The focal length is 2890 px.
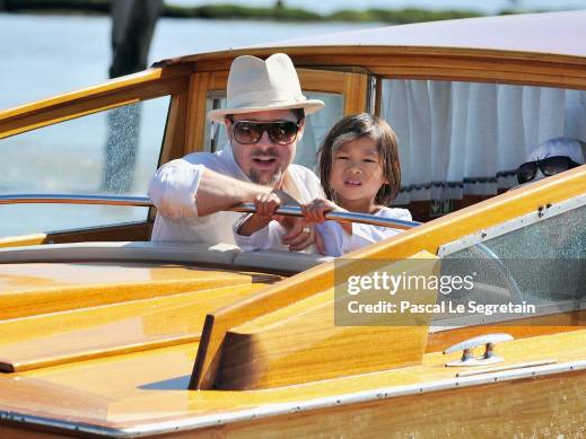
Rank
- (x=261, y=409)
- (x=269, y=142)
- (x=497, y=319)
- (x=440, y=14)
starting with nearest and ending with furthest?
(x=261, y=409), (x=497, y=319), (x=269, y=142), (x=440, y=14)

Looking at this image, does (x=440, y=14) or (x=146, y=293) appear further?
(x=440, y=14)

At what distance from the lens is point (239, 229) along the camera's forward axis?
9.82 meters

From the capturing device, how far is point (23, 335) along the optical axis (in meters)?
8.09

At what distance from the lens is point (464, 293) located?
7.91 metres

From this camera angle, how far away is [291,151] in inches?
394

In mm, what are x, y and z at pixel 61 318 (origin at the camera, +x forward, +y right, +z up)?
(8448, -676, -290)

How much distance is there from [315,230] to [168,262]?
1.77 feet

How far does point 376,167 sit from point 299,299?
228cm

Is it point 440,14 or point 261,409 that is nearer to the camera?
point 261,409

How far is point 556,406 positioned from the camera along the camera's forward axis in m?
7.80

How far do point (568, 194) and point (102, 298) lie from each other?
1511 mm

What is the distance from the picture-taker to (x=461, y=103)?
13.0 m

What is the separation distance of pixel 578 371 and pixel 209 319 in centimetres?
131

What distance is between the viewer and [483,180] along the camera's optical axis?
13038 millimetres

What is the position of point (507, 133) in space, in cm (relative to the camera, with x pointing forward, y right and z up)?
(1291, 96, 38)

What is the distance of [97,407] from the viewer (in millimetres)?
6774

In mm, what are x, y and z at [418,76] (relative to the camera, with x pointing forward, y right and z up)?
(11379, 493, 564)

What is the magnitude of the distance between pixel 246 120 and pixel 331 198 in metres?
0.41

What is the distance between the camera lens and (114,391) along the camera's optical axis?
7083mm

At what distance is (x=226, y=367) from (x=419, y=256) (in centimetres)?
78

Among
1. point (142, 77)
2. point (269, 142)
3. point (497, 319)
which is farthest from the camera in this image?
point (142, 77)

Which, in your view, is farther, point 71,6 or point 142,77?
point 71,6
